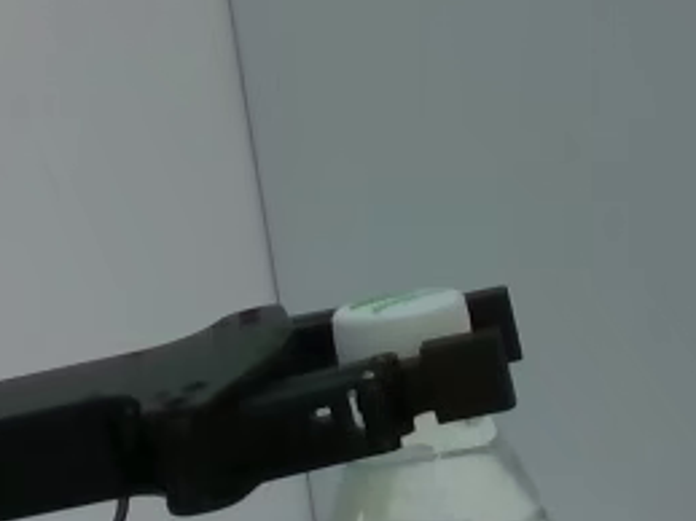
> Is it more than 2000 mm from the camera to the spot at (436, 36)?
no
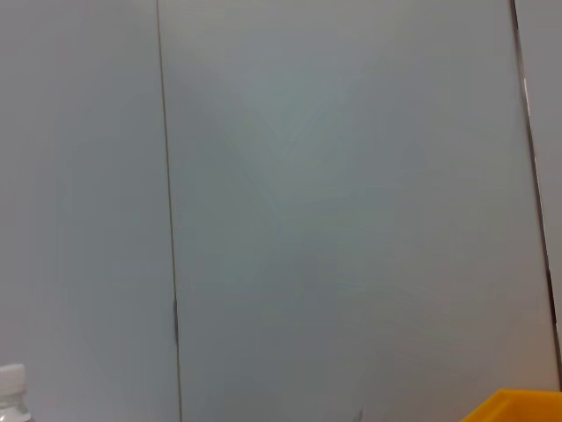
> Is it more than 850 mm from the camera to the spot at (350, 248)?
no
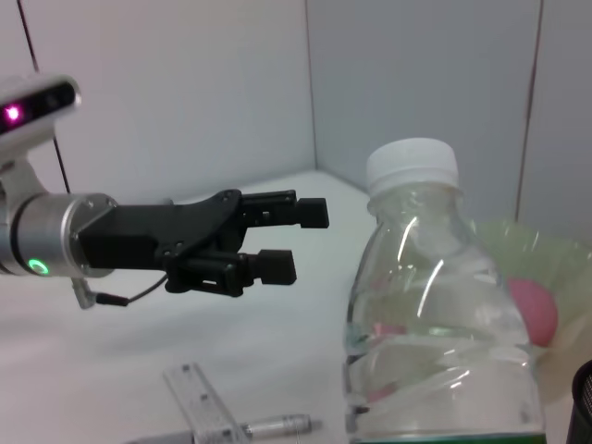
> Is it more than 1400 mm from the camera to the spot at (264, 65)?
no
